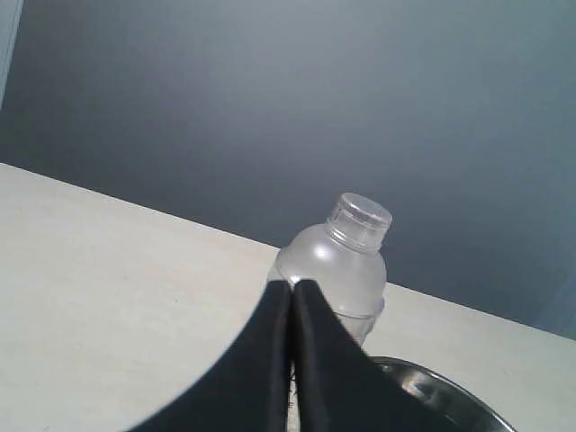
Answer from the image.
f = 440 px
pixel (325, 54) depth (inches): 35.1
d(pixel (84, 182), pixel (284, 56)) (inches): 19.5
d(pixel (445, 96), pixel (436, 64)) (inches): 2.8
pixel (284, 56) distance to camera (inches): 34.9
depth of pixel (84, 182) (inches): 37.1
